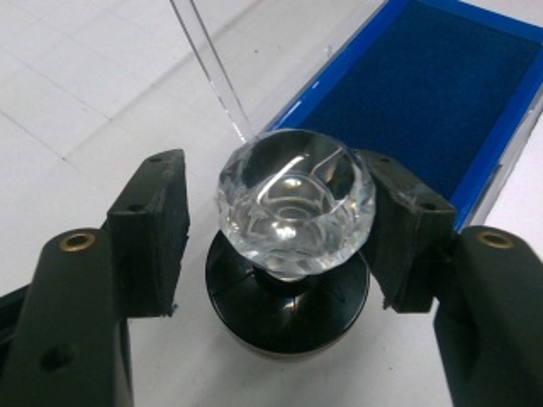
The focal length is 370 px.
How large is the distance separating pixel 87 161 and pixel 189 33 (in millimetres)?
84

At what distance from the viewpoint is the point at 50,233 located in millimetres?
152

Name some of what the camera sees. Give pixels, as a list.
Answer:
- stamp (296, 204)

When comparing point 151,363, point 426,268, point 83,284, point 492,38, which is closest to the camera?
point 83,284

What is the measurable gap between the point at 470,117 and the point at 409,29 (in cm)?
6.0

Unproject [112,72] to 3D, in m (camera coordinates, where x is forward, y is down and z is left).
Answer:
(0.199, -0.073, 0.089)

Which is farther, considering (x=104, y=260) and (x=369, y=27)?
(x=369, y=27)

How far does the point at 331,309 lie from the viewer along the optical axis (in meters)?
0.106

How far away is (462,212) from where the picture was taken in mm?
139

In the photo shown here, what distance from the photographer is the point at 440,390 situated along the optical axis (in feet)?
0.407

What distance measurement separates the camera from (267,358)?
0.420 feet

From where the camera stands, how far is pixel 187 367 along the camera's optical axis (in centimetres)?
12.7

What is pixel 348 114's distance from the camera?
0.532 feet

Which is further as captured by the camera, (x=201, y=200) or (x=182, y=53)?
(x=182, y=53)

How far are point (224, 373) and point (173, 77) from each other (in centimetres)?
15.0

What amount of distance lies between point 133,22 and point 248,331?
0.671 ft

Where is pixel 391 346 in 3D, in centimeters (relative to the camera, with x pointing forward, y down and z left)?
(13.1, 5.0, -4.1)

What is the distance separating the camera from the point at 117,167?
16.8 cm
